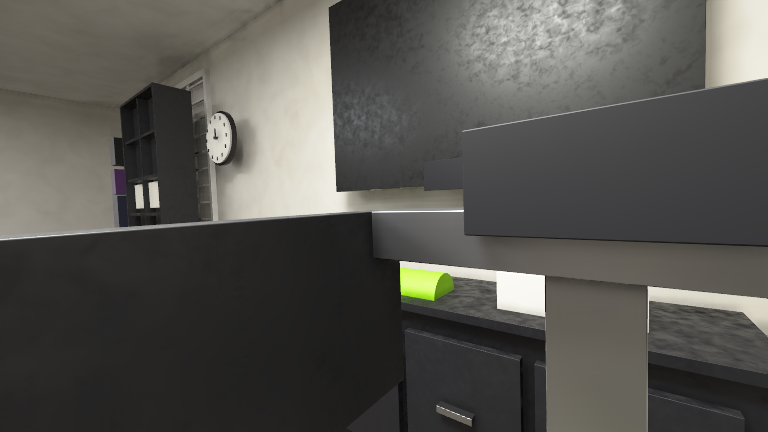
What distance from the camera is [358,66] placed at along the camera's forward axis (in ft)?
6.954

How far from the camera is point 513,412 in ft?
3.978

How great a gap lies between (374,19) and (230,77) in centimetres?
216.4

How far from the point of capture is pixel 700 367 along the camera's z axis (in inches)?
34.72

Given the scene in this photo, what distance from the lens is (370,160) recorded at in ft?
6.903

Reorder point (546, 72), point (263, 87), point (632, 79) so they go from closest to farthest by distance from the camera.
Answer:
point (632, 79) < point (546, 72) < point (263, 87)

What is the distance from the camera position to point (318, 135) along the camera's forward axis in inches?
104.09

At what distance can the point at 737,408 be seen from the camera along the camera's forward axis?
878mm

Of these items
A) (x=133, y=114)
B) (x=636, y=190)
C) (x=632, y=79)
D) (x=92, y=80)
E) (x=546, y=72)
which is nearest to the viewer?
(x=636, y=190)

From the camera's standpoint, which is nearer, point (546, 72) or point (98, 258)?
point (98, 258)

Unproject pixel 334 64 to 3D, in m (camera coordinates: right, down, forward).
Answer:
(-0.354, -1.085, 2.252)

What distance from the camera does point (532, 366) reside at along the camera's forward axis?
47.20 inches

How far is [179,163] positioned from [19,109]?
380.4 cm

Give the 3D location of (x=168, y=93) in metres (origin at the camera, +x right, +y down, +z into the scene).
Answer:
(-2.192, -1.246, 3.200)

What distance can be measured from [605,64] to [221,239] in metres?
1.614

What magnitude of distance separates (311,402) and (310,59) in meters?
2.770

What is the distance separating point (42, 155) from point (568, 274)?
23.808ft

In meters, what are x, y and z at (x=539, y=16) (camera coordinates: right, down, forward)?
(0.718, -0.921, 1.452)

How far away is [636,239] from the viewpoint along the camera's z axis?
0.957 ft

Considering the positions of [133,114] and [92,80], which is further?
[92,80]

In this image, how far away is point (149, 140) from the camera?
3.518 meters

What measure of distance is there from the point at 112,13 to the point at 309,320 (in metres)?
4.065

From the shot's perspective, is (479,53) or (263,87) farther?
(263,87)
